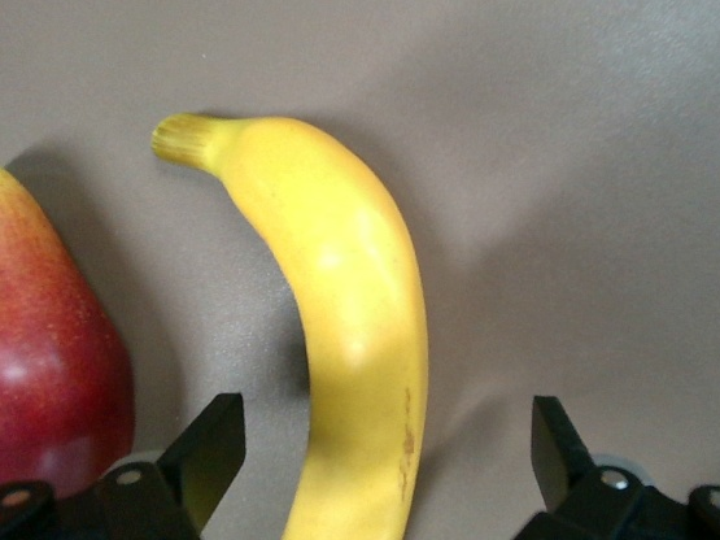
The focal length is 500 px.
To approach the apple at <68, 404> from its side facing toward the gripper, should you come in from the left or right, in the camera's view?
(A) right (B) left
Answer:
A
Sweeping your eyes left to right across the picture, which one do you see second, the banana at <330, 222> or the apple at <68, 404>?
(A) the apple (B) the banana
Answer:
B
